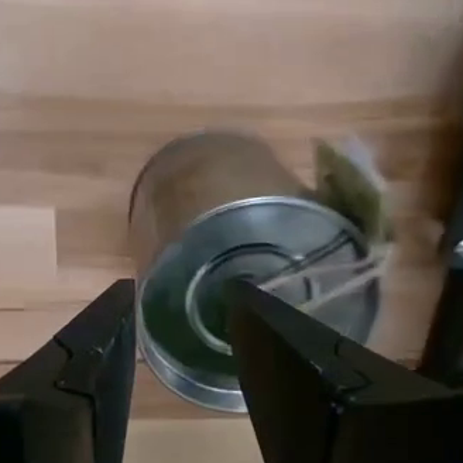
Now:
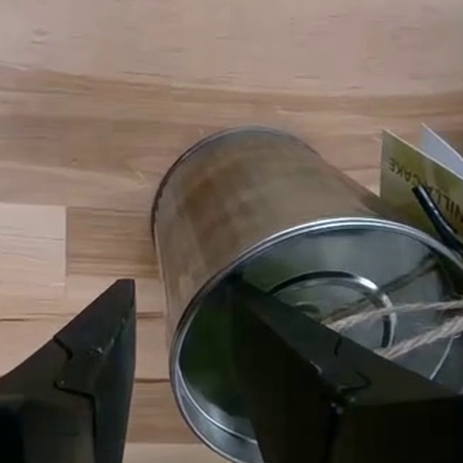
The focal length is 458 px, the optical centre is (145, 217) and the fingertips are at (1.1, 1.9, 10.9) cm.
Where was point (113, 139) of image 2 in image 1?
[94, 147]
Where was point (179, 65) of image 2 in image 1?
[147, 84]
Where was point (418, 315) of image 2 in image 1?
[329, 276]
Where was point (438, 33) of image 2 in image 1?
[362, 50]
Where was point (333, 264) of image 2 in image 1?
[261, 237]
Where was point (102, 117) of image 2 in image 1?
[83, 129]
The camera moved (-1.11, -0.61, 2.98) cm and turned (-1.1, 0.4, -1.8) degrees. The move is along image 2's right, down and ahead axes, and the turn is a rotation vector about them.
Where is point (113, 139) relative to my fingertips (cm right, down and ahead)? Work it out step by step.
Match in image 1: (94, 147)
Lens distortion: small
With the camera's turn undone = (94, 147) rotated by (1.1, -0.4, 1.8) degrees = (93, 136)
Shift in x = 93 - 113 = -20 px
Pixels from centre = 93 - 145 = -52 px
Depth = (focal length · move right - pixels from centre · move ahead) / shift = (458 · (-1.11) - (-52) · 2.98) / (-20) = (-508.38 - (-154.96)) / (-20) = -353.42 / (-20) = 17.7 cm
Right of the camera = (x - centre x) · depth / focal length = (113 - 145) · 17.7 / 458 = -1.2 cm
Down from the camera = (y - centre y) · depth / focal length = (139 - 217) · 17.7 / 458 = -3.0 cm
From the fingertips = (right, down, depth) - fingertips = (-1.2, -3.0, 17.7) - (1.1, 1.9, 10.9) = (-2.3, -4.9, 6.8) cm
Between the fingers? no
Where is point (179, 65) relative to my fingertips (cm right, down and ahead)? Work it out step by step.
Match in image 1: (147, 84)
Lens distortion: small
With the camera's turn undone = (147, 84) rotated by (1.1, -0.4, 1.8) degrees = (148, 74)
Shift in x = 148 - 179 = -31 px
Pixels from centre = 148 - 145 = 3 px
Depth = (focal length · move right - pixels from centre · move ahead) / shift = (458 · (-1.11) - 3 · 2.98) / (-31) = (-508.38 - 8.94) / (-31) = -517.32 / (-31) = 16.7 cm
Right of the camera = (x - centre x) · depth / focal length = (179 - 145) · 16.7 / 458 = 1.2 cm
Down from the camera = (y - centre y) · depth / focal length = (65 - 217) · 16.7 / 458 = -5.5 cm
From the fingertips = (right, down, depth) - fingertips = (1.2, -5.5, 16.7) - (1.1, 1.9, 10.9) = (0.1, -7.4, 5.8) cm
Between the fingers? no
